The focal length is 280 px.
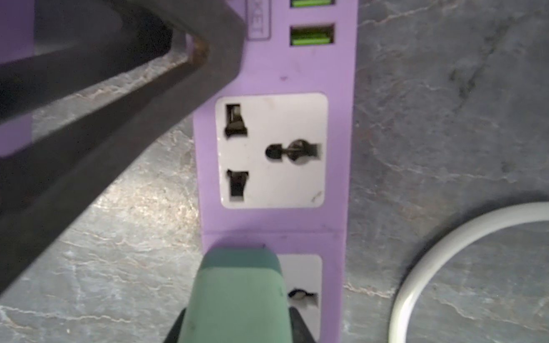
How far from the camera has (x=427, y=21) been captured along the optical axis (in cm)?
11.1

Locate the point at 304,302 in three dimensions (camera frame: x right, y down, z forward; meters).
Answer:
(0.010, 0.043, 0.103)

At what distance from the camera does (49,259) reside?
4.94 inches

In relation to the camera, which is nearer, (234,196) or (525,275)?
(234,196)

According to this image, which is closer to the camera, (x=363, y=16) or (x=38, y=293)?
(x=363, y=16)

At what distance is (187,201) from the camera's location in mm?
122

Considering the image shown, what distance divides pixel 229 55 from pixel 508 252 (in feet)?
0.470

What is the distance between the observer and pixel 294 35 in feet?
0.274

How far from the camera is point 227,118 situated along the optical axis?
0.280 feet

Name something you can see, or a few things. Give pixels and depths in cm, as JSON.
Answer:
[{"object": "long purple plastic socket strip", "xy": [279, 74], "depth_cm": 8.3}]

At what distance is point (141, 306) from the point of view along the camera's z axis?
13.4 cm

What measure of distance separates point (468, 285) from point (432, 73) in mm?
91

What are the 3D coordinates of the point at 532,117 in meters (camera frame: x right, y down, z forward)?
(0.099, -0.020, 0.123)

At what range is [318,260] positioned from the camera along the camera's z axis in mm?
99

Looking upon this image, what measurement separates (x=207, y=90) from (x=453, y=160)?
106 millimetres

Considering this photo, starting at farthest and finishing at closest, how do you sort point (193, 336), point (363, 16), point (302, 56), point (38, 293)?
1. point (38, 293)
2. point (363, 16)
3. point (302, 56)
4. point (193, 336)

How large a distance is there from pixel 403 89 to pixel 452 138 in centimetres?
2.8

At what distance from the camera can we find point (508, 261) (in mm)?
139
